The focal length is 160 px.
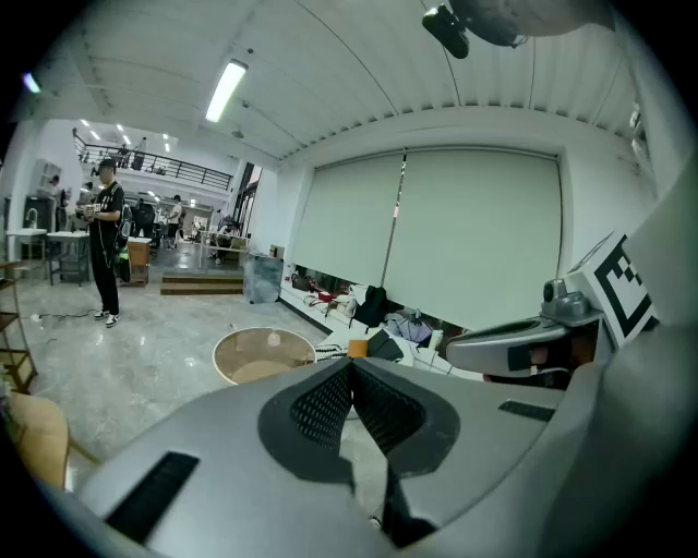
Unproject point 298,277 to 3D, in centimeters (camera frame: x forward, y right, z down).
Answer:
(262.1, -84.4, -1.0)

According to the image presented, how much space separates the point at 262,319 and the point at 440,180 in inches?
110.04

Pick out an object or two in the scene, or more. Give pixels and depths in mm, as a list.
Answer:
- small container (274, 340): 937 mm

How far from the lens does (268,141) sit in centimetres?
233.0

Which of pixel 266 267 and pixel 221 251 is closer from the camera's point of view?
pixel 266 267

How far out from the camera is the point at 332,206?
2.44 m

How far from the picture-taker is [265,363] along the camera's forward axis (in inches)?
41.87

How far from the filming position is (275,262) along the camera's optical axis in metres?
2.64

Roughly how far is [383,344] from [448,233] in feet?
4.17

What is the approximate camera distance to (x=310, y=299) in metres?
2.32

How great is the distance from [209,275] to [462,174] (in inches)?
164.22

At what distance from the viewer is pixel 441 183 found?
1520 millimetres

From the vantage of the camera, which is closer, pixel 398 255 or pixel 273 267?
pixel 398 255

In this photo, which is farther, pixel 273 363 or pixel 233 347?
pixel 273 363

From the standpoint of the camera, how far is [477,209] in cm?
131.6

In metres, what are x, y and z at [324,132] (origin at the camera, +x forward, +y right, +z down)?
(2.039, -0.393, -2.259)

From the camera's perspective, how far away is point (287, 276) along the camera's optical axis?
284.1cm

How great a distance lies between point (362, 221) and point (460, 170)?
4.337ft
